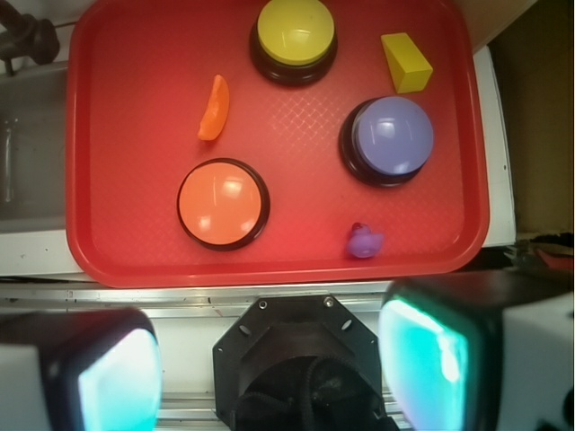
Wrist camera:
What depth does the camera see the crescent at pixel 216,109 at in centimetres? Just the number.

27.5

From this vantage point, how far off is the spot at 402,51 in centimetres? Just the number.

28.7

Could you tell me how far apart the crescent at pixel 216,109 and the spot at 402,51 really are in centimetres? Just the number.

19.6

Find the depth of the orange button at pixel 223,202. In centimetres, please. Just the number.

26.2

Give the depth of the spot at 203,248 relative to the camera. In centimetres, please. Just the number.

28.9

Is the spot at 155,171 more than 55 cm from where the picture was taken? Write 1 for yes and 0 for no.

0

